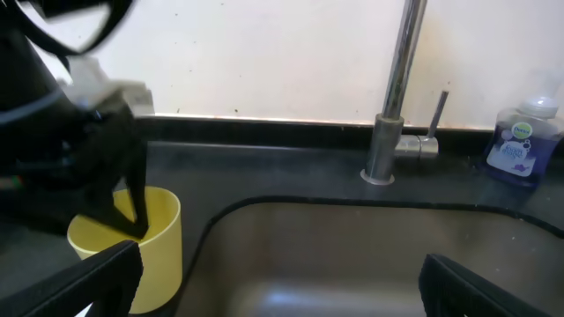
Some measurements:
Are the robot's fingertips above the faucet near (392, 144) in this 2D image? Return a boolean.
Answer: False.
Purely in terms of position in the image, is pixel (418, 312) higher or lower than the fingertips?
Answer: In the image, pixel (418, 312) appears lower than the fingertips.
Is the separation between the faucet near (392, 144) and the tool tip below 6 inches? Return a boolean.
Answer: False
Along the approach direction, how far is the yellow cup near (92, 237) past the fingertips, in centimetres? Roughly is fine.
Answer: Around 9 centimetres to go.
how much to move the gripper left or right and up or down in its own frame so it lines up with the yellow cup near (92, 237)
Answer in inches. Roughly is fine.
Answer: Go 6 inches left and 3 inches down.
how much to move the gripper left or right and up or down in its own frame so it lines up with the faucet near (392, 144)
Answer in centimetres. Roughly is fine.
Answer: It's 14 centimetres right and 8 centimetres down.
